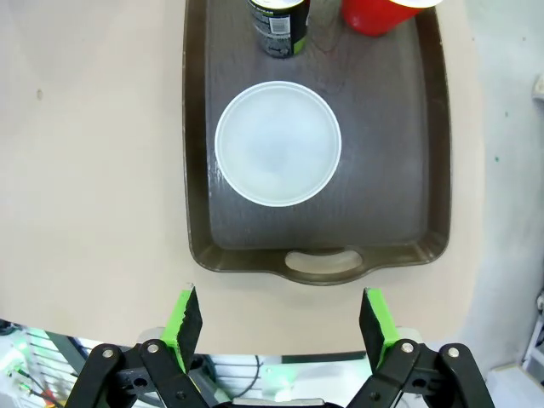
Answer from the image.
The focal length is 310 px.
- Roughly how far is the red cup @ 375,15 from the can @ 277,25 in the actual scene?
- about 10.1 centimetres
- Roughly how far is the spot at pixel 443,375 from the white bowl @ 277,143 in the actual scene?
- about 27.7 centimetres
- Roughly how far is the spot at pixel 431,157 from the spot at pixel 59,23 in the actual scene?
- about 53.1 centimetres
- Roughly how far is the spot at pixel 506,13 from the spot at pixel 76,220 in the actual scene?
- about 192.8 centimetres
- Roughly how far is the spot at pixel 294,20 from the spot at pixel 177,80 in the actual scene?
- about 16.3 centimetres
